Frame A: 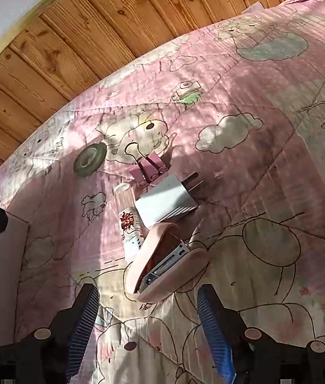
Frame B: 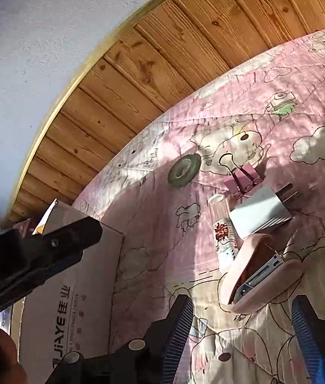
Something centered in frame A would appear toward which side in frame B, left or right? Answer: right
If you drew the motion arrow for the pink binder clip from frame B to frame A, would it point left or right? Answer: left
